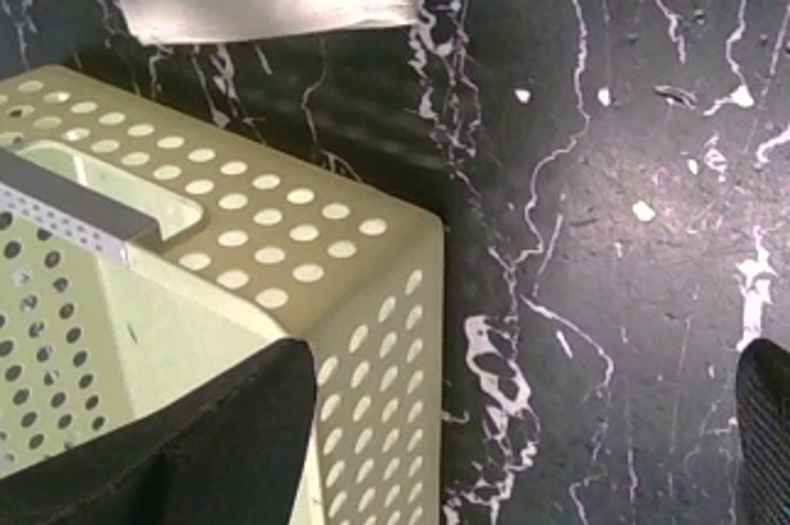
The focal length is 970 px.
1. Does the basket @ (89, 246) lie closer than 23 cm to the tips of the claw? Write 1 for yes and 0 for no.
1
